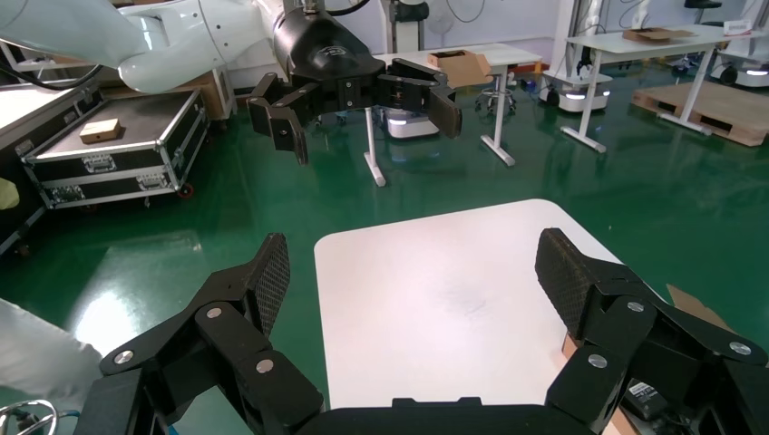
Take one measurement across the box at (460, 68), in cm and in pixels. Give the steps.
Actual size ≈ 19.7 cm
Edge pixels: (458, 51), (462, 85)
Apparent size = √((462 - 458)² + (85 - 51)²) = 34 px
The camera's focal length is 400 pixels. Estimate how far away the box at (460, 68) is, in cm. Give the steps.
Depth = focal length × actual size / apparent size = 400 × 19.7 / 34 = 231.8 cm
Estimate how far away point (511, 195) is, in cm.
245.3
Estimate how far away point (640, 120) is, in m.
3.381
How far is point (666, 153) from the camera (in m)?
2.820
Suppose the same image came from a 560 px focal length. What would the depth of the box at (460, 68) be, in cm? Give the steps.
Depth = focal length × actual size / apparent size = 560 × 19.7 / 34 = 324.5 cm
